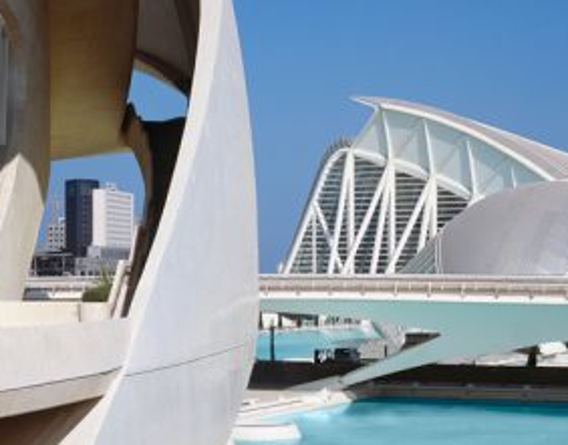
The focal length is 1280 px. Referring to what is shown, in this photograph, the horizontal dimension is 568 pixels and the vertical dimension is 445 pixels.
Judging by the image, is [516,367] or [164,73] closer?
[164,73]

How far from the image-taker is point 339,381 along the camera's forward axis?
37755 millimetres

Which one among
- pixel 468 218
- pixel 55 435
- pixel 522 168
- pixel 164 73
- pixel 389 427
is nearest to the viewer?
pixel 55 435

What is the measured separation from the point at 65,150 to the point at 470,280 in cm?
1340

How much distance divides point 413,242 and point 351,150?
307 inches

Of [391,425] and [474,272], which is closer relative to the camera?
[391,425]

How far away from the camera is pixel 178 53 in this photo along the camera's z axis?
21783 millimetres

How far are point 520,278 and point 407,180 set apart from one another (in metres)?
39.9

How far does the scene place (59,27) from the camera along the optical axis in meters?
18.2

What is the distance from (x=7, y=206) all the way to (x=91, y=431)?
5820 mm

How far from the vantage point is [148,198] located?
19.8 m

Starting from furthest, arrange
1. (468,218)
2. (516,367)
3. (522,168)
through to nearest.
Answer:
(522,168)
(468,218)
(516,367)

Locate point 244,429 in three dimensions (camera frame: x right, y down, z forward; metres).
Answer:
(-0.88, 4.65, 28.95)

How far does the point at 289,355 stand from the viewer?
59.5 metres

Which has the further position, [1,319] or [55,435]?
[1,319]

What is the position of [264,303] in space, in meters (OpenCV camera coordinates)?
(-0.57, 2.40, 38.30)

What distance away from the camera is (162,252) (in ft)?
33.2

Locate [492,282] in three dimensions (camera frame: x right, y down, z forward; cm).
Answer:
(578, 167, 3554)

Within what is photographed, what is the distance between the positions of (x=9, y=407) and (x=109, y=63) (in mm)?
12637

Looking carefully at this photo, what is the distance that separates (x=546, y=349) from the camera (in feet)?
179

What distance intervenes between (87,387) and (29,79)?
24.9ft

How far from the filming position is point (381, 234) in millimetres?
74938

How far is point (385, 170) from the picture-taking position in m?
75.2
